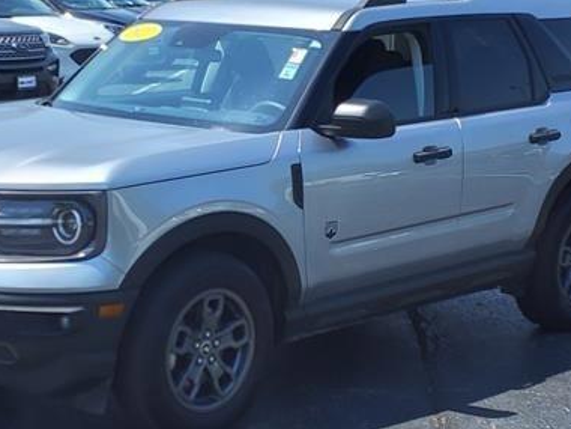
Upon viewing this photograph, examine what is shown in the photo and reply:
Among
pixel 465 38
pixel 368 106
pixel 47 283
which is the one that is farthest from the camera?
pixel 465 38

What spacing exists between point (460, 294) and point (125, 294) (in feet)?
6.97

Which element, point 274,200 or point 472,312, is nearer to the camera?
point 274,200

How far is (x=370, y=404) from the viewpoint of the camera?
5055mm

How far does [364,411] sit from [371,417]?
0.07m

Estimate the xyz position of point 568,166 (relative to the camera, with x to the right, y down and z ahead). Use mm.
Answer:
(1491, -256, 5986)

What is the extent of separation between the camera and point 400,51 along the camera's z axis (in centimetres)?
531

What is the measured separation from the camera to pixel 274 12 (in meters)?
5.22

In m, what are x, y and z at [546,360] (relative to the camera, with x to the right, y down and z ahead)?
(1.32, 0.74, 5.81)

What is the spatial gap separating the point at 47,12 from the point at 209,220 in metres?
11.2

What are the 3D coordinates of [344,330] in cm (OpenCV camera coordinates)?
(32, 63, 614)

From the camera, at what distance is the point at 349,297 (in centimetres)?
494

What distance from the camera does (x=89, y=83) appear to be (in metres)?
5.52

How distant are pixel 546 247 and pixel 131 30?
8.10 ft

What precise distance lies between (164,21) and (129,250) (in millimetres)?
1928

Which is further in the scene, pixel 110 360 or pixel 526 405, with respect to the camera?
pixel 526 405

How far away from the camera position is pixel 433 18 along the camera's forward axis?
5441 millimetres

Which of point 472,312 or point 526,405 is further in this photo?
point 472,312

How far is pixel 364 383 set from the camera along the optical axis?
5.33 meters

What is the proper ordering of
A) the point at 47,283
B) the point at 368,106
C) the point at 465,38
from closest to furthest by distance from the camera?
1. the point at 47,283
2. the point at 368,106
3. the point at 465,38

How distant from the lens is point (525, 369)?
18.5ft

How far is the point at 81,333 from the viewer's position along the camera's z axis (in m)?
3.93

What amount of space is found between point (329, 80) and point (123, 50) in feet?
4.29
